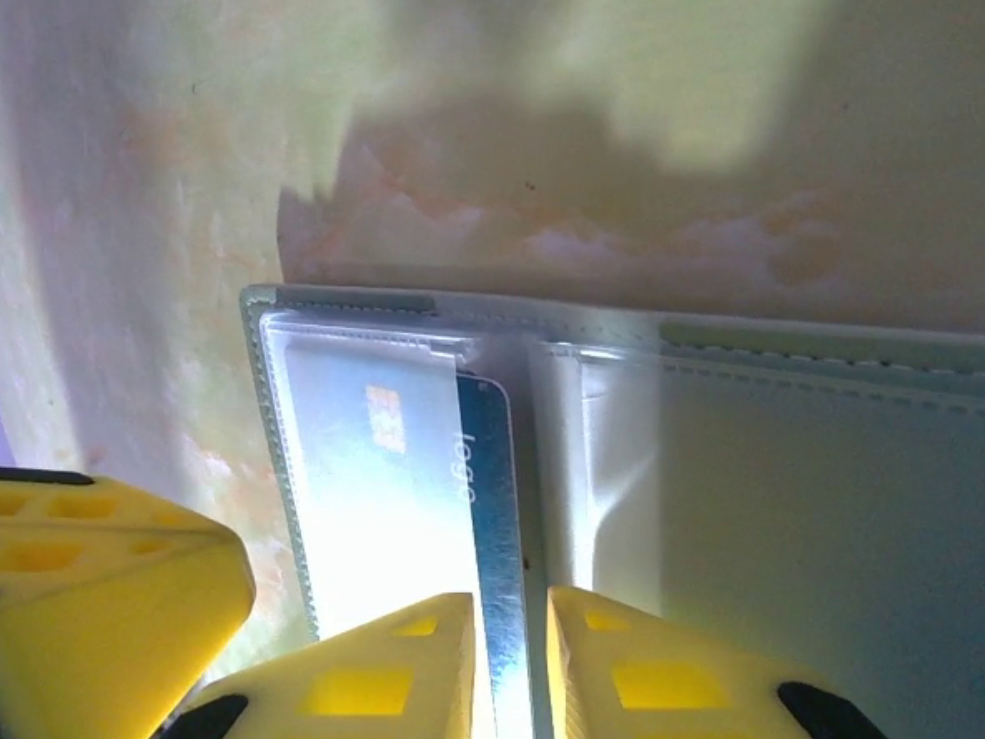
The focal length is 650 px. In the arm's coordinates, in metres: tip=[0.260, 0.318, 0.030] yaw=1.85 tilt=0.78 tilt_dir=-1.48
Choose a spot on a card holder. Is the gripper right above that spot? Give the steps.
Card holder: at (799, 491)
Going straight down, the gripper lands at: (533, 604)
Gap right in the picture ≈ 0.033 m
Gap up in the picture ≈ 0.027 m
Picture right, in the arm's axes = (cos(yaw), sin(yaw)) = (cos(1.85), sin(1.85)) = (-0.276, 0.961)
Picture up, in the arm's axes = (-sin(yaw), cos(yaw)) = (-0.961, -0.276)
Move = gap right × picture right + gap up × picture up = 0.033 × (-0.276, 0.961) + 0.027 × (-0.961, -0.276) = (-0.035, 0.024) m
New position = tip + move = (0.260, 0.318) + (-0.035, 0.024) = (0.225, 0.342) m
Distance to move = √((-0.035)² + 0.024²) = 0.042 m
Lined up (within 0.02 m)? 0.042 ≥ 0.02, so no
